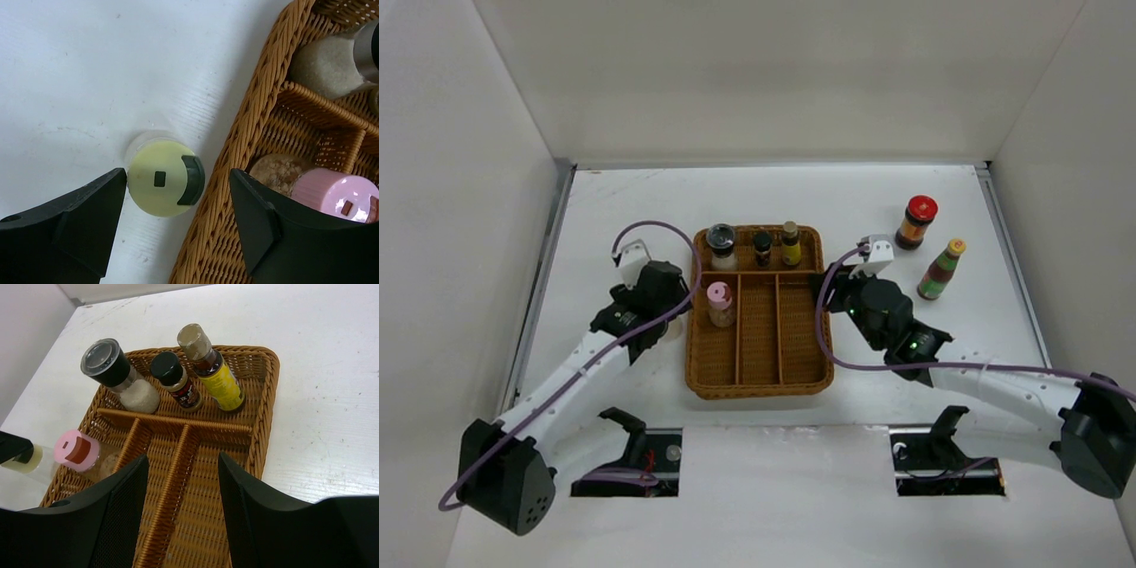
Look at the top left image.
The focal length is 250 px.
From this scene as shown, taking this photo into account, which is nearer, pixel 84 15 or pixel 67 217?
pixel 67 217

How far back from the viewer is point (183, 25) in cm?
25.2

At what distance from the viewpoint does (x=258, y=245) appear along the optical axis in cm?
8.9

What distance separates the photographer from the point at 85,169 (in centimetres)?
23.9

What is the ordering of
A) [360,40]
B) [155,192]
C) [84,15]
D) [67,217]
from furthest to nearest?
[84,15]
[360,40]
[155,192]
[67,217]

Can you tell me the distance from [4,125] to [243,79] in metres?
0.240

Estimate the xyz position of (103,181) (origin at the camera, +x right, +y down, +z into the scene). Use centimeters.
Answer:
(-4.2, 1.9, 11.7)

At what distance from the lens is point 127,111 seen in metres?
0.244

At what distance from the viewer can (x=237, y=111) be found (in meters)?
0.264

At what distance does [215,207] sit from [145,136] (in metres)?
0.100

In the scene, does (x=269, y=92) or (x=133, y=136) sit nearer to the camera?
(x=269, y=92)

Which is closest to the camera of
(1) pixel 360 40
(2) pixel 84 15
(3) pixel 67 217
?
(3) pixel 67 217

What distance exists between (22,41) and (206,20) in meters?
0.179

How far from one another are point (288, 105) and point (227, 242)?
15.6 cm

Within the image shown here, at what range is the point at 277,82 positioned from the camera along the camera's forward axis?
0.681ft

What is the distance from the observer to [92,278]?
97mm

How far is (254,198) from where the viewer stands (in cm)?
9.4

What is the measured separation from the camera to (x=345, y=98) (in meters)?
0.279

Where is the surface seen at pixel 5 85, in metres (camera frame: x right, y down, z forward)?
(-0.172, -0.052, 0.224)

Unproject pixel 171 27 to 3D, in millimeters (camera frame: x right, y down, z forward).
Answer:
(-18, -116, 250)

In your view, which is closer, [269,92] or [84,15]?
[269,92]

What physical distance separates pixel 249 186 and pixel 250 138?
10.3cm

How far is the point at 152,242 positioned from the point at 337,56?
0.244 metres
